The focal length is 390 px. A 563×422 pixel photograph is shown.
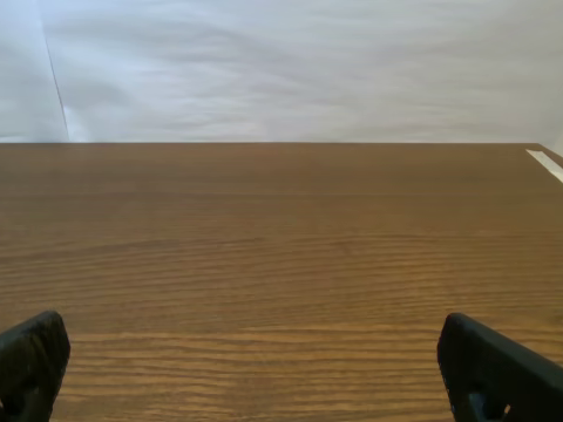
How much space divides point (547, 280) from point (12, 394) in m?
0.450

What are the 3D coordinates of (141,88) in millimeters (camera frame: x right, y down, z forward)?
(-210, -183, 559)

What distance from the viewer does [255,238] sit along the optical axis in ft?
1.365

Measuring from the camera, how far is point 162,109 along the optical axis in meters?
0.580

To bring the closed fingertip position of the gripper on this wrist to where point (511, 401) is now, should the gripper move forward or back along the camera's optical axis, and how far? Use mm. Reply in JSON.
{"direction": "back", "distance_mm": 26}

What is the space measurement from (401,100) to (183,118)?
0.345m

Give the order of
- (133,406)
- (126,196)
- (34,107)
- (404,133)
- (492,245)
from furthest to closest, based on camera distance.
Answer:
(404,133) → (34,107) → (126,196) → (492,245) → (133,406)

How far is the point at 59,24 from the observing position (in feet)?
1.630

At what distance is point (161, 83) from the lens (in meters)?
0.559

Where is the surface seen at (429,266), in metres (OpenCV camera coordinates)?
(0.149, 0.056, 0.399)

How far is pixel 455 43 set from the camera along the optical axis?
58.3cm

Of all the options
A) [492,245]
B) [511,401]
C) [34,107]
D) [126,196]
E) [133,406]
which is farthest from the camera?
[34,107]

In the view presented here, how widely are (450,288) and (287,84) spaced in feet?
1.214

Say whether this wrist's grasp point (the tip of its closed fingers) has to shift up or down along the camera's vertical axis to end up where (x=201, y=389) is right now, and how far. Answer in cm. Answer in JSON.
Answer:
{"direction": "down", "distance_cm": 9.5}

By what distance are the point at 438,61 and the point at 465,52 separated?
4.0cm

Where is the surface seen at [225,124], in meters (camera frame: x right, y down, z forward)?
(-0.090, -0.137, 0.608)

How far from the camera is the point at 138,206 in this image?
45.2 centimetres

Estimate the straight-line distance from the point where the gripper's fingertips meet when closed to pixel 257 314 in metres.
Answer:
0.236

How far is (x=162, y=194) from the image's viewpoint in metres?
0.478

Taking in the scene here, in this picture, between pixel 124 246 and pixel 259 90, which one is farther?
pixel 259 90

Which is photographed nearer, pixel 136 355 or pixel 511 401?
pixel 511 401

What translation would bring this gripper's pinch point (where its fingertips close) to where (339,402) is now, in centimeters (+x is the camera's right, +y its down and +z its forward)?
(4.7, 10.2, 16.9)

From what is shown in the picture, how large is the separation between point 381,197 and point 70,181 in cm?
41.0

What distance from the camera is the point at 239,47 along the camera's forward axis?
545mm

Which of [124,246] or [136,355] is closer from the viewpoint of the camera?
[136,355]

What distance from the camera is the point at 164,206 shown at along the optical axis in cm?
45.6

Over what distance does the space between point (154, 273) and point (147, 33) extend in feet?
1.150
